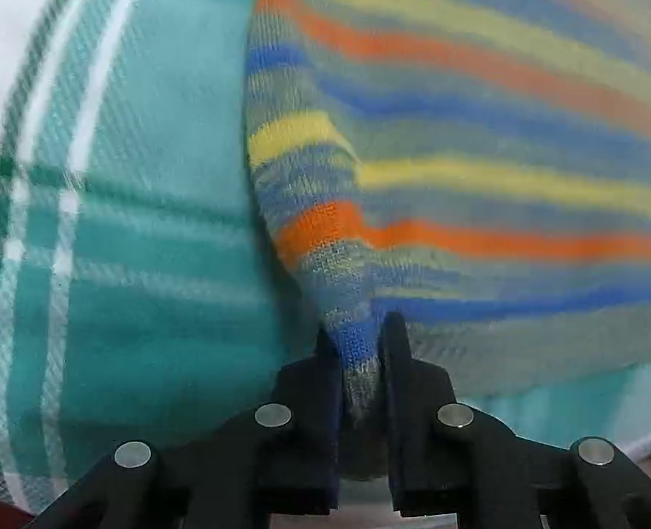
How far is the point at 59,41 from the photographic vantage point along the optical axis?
10.1 centimetres

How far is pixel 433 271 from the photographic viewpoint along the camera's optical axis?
0.139m

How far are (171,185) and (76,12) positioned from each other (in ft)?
0.203

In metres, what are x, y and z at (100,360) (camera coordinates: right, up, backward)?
(-0.056, -0.025, -0.103)

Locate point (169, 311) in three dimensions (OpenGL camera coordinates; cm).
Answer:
(-3.9, -1.2, -10.9)

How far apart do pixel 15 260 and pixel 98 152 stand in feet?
0.117

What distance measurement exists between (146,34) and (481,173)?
0.119m

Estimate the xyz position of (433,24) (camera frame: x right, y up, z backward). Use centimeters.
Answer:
(4.1, 9.2, -15.5)

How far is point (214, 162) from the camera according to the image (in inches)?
4.53

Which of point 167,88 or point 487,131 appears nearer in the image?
point 167,88

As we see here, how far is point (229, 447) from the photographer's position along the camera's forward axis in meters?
0.070

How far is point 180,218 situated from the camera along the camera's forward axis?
0.111 m

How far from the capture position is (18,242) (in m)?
0.096

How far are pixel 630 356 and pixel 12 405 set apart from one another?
9.03 inches

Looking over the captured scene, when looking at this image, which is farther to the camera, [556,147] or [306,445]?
[556,147]

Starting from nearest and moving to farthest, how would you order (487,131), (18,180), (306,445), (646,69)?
1. (306,445)
2. (18,180)
3. (487,131)
4. (646,69)

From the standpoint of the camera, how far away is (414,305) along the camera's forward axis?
13.4cm

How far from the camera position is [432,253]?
139 mm

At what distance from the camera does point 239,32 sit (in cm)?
12.3

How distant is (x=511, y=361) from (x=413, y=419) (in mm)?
85

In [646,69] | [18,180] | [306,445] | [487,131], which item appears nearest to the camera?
[306,445]

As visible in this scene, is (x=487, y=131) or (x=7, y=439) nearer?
(x=7, y=439)

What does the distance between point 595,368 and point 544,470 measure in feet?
0.408
